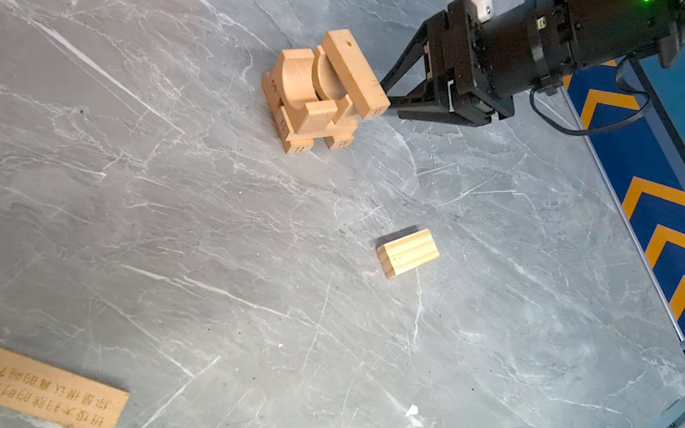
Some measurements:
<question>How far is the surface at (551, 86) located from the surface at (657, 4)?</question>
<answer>66mm</answer>
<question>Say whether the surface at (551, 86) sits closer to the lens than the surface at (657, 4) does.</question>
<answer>No</answer>
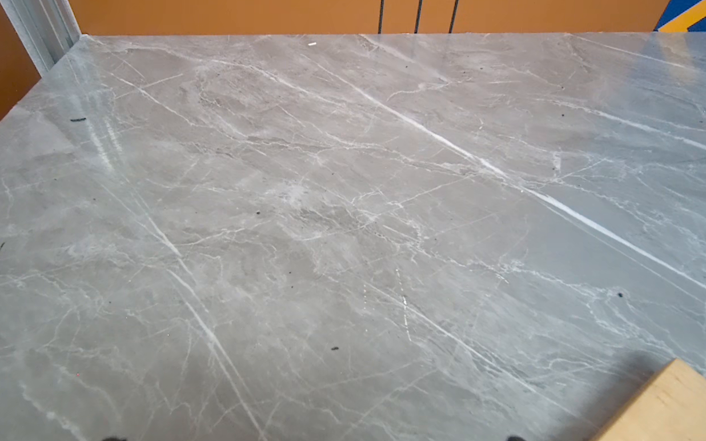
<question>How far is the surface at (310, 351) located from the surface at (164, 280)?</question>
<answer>91mm</answer>
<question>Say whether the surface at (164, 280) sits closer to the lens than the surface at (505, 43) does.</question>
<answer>Yes</answer>
